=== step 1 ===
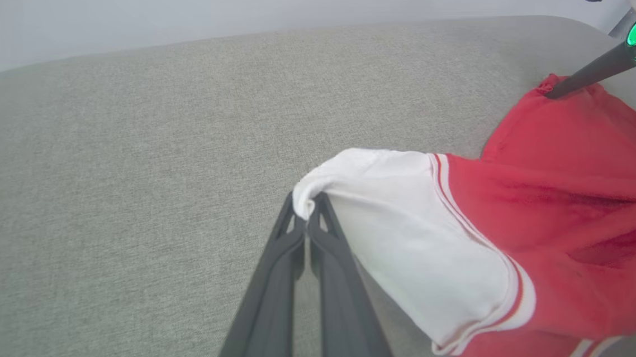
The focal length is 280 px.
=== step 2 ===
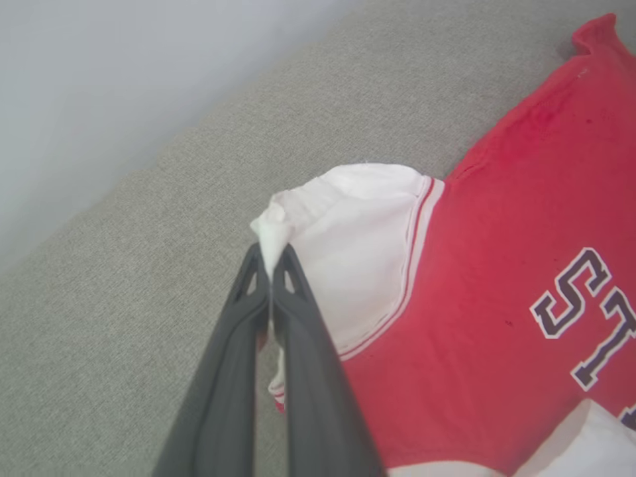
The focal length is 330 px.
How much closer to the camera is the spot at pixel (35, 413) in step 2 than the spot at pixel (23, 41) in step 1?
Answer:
24.5 cm
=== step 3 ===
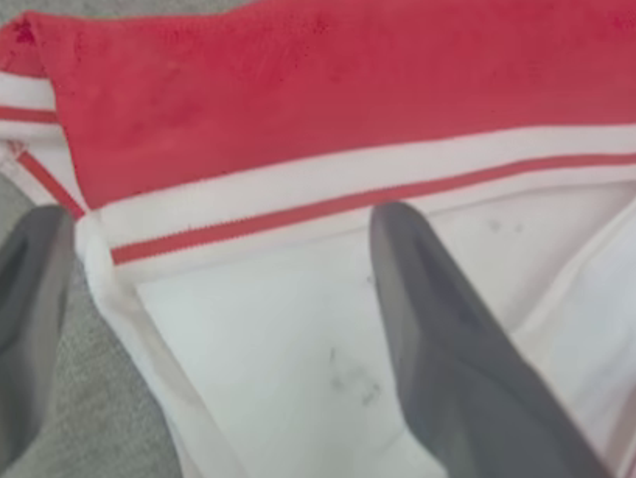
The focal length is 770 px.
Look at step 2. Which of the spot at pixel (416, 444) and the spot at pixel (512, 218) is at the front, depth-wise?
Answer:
the spot at pixel (416, 444)
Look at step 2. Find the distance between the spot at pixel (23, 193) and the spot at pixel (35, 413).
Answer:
approx. 30.8 cm
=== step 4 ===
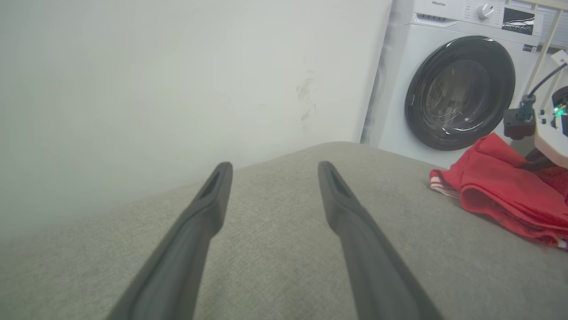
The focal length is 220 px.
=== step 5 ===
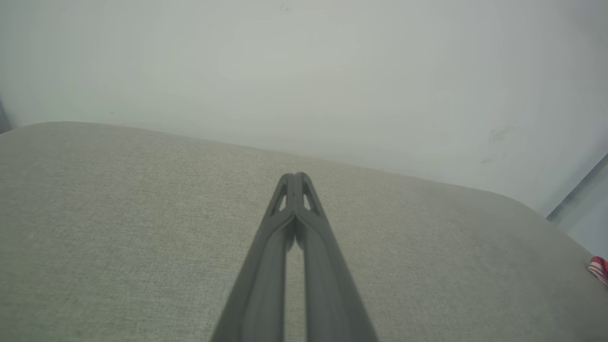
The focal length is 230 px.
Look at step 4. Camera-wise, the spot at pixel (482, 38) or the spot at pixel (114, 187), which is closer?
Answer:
the spot at pixel (114, 187)
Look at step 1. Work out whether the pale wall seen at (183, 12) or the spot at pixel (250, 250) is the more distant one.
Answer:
the pale wall seen at (183, 12)
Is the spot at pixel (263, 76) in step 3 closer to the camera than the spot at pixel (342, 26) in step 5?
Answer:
yes
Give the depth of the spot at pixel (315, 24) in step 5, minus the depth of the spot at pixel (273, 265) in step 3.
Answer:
34.8 cm
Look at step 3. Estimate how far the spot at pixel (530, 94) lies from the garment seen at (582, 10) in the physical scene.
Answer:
approx. 3.9 cm
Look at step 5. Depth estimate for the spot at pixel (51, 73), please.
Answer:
approx. 51.9 cm
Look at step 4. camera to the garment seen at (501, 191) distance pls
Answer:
approx. 26.4 cm
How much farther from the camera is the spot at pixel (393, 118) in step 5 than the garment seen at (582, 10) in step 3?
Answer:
44.0 cm
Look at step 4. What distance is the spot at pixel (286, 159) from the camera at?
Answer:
approx. 43.1 cm
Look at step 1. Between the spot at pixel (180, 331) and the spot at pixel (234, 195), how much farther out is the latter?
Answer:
approx. 5.0 cm
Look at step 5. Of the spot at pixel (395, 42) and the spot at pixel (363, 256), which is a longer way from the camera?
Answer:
the spot at pixel (395, 42)
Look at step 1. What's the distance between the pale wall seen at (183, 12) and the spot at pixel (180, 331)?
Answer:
approx. 53.8 cm
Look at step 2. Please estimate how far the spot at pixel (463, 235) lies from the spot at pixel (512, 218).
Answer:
approx. 3.8 cm
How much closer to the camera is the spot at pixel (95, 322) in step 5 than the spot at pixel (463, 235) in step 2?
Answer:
8.5 cm
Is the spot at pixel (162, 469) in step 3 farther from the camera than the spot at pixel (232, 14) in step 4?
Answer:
no
